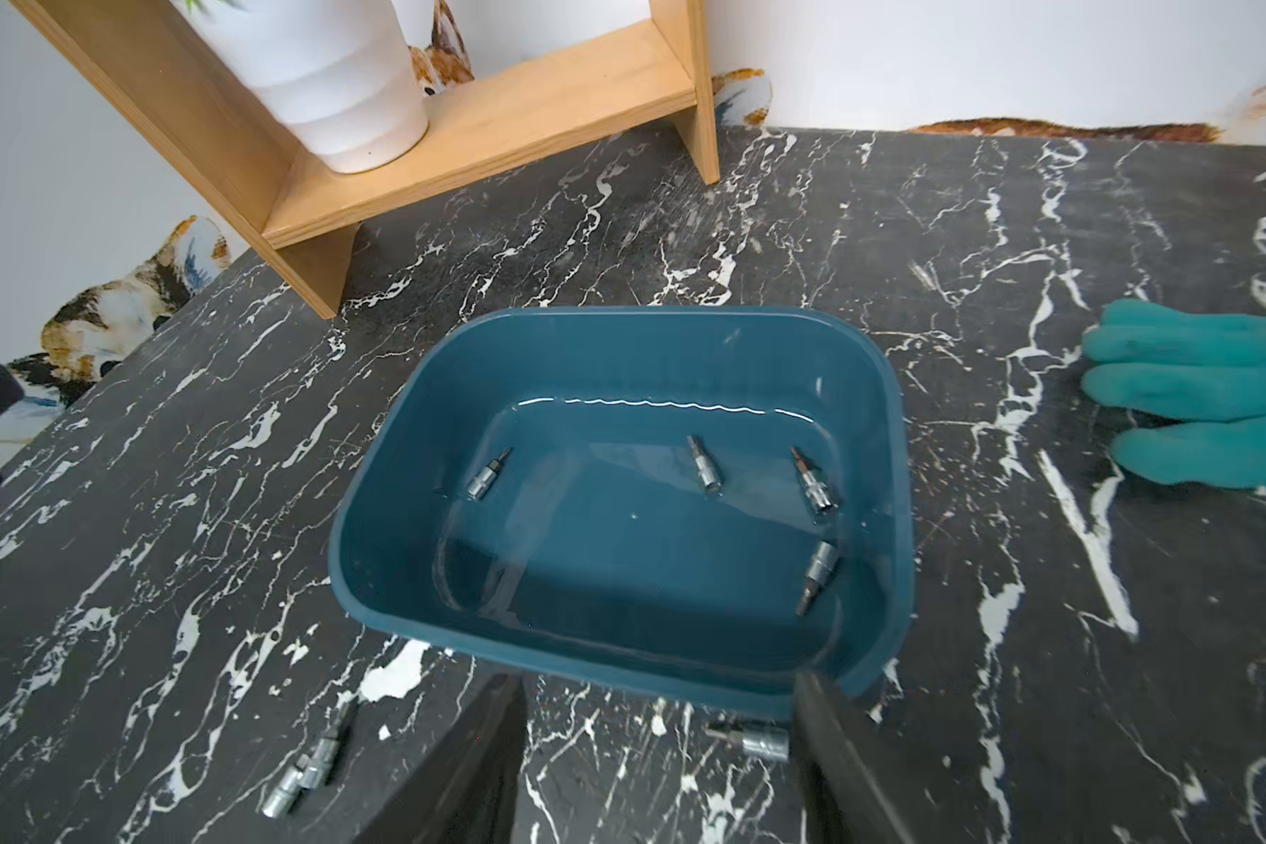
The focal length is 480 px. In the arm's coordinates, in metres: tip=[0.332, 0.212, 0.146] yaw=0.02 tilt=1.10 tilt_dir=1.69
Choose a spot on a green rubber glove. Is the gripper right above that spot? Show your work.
Green rubber glove: pixel (1214, 392)
Spot straight below the gripper: (721, 747)
Offset right in the image ≈ 0.237 m
Offset up in the image ≈ 0.127 m
Image right, in the arm's axes = (cos(yaw), sin(yaw)) = (cos(0.02), sin(0.02)) = (1.000, 0.020)
Image up, in the arm's axes = (-sin(yaw), cos(yaw)) = (-0.020, 1.000)
Move = offset right × image right + offset up × image up = 0.237 × (1.000, 0.020) + 0.127 × (-0.020, 1.000) = (0.234, 0.132) m
Target = tip + move = (0.332, 0.212) + (0.234, 0.132) = (0.566, 0.344) m
Length of the move = √(0.234² + 0.132²) = 0.269 m
Lined up (within 0.02 m)? 0.269 ≥ 0.02, so no
